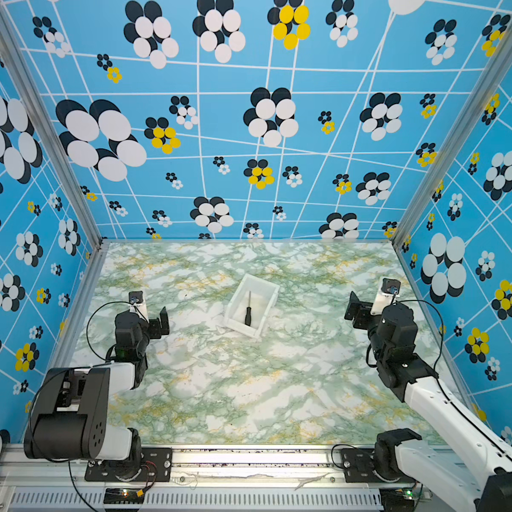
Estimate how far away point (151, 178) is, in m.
1.066
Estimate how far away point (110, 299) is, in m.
1.055
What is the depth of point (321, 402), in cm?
84.5
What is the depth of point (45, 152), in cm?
93.3
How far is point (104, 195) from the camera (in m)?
1.106
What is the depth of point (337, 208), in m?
1.152
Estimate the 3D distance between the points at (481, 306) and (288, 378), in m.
0.561
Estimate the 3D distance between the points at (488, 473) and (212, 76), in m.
0.962
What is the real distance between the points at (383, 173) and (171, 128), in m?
0.696
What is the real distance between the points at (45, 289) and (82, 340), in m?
0.188
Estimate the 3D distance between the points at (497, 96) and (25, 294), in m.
1.336
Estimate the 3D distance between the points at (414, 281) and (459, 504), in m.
0.800
